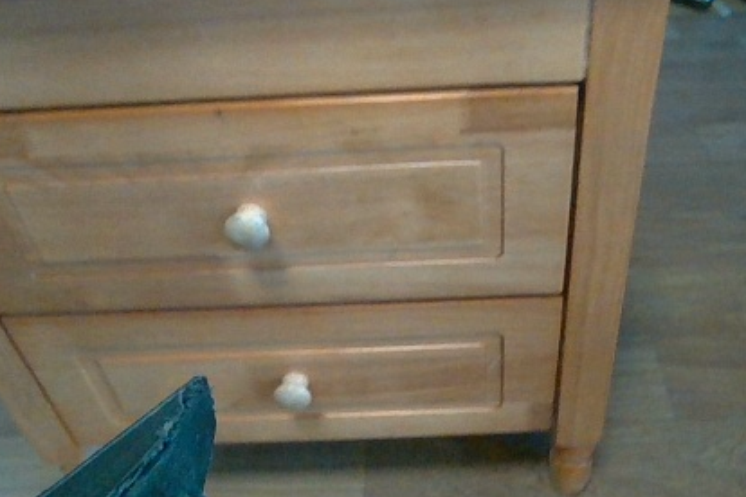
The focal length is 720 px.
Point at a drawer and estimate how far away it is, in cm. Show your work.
Pixel: (462, 368)
Edge pixels: (40, 383), (555, 364)
Span in pixels = √((555 - 40)² + (383 - 364)²) = 515 px
Actual span ≈ 37.0 cm
Distance = focal length · actual span / span in pixels = 720 · 37.0 / 515 = 51.7 cm
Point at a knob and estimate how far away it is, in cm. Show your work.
Pixel: (245, 229)
Edge pixels: (246, 204), (246, 249)
Span in pixels = 249 - 204 = 45 px
Actual span ≈ 2.6 cm
Distance = focal length · actual span / span in pixels = 720 · 2.6 / 45 = 41.6 cm
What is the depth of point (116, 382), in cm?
51.3
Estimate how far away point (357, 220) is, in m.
0.418
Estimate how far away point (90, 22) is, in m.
0.339
